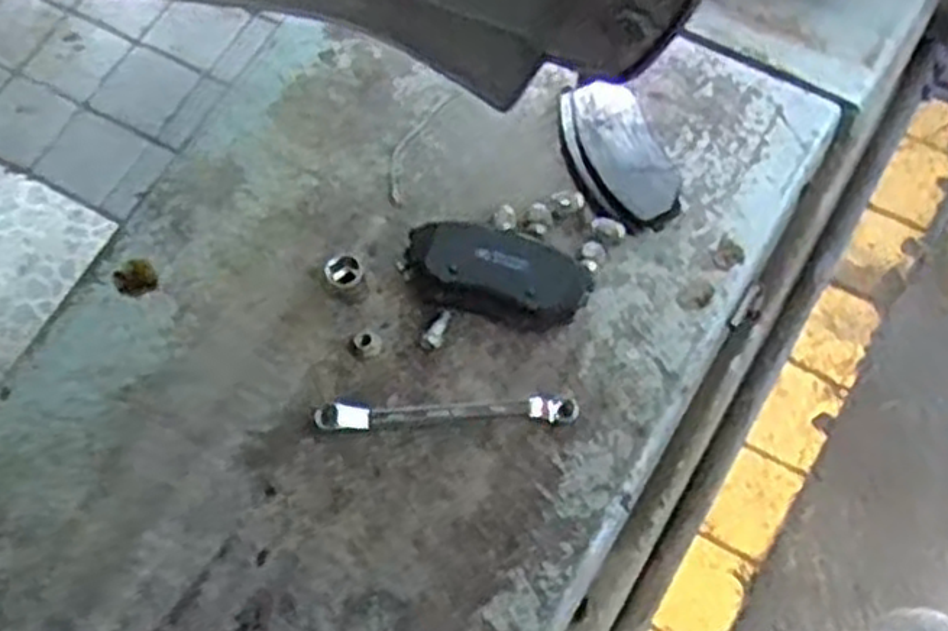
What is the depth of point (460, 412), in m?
0.735
